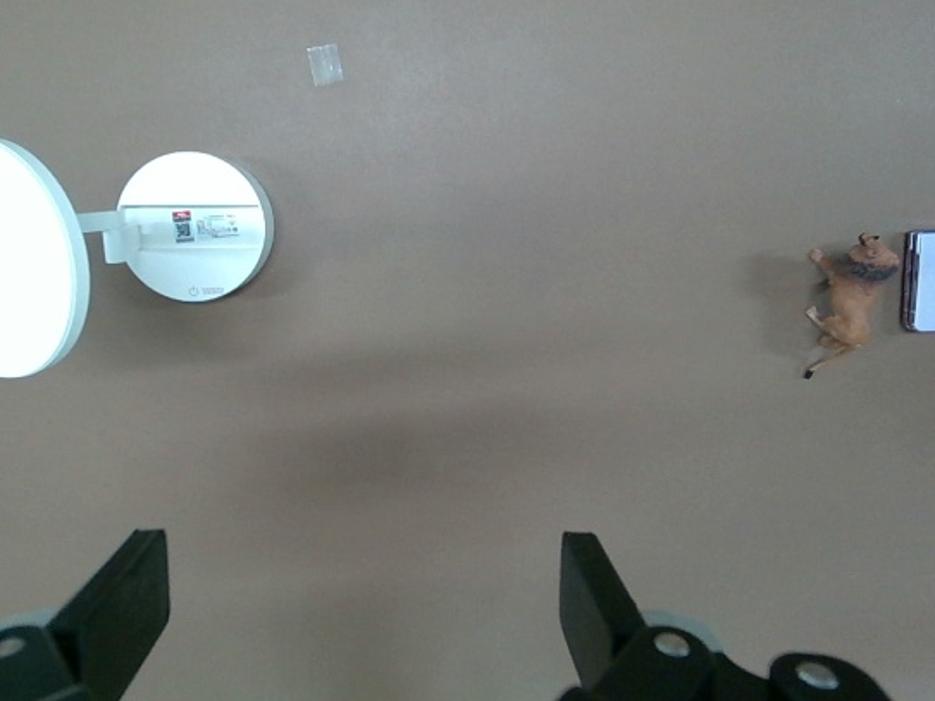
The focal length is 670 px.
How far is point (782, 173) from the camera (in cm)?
55.2
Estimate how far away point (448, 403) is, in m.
0.579
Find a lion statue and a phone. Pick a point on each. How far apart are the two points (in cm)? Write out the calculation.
Lion statue: pixel (848, 298), depth ≈ 53.2 cm
Phone: pixel (927, 279), depth ≈ 55.5 cm
Gap across the image ≈ 8.4 cm
Depth gap = 55.5 - 53.2 = 2.3 cm
Straight-line distance = sqrt(gap across the image^2 + depth gap^2) = sqrt(8.4^2 + 2.3^2) = 8.7 cm
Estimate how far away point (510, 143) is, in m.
0.547
